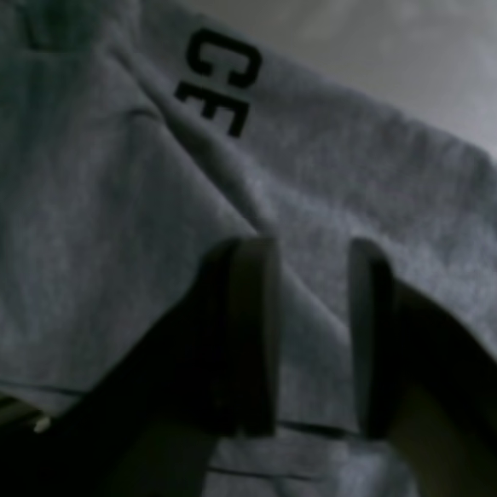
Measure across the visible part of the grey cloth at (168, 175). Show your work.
True span ≈ 19.3 cm
Edge pixels: (29, 401), (250, 45)
Apparent span = √((250 − 29)² + (401 − 45)²) = 419 px
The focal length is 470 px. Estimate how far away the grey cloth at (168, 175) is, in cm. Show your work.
Distance from the camera = focal length × true span / apparent span = 470 × 19.3 / 419 = 21.6 cm
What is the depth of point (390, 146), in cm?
22.7
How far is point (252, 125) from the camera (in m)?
0.221
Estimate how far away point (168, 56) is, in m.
0.216
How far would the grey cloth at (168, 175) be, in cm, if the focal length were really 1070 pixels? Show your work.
Distance from the camera = focal length × true span / apparent span = 1070 × 19.3 / 419 = 49.3 cm
